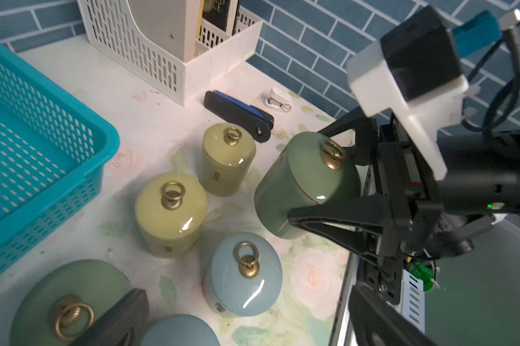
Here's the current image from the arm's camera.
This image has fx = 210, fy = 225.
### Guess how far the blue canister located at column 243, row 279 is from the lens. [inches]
About 8.5 in.

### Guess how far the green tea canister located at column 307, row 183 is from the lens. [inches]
About 7.1 in.

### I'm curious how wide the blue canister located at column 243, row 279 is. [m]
About 0.080 m.

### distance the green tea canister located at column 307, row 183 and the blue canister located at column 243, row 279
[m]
About 0.113 m.

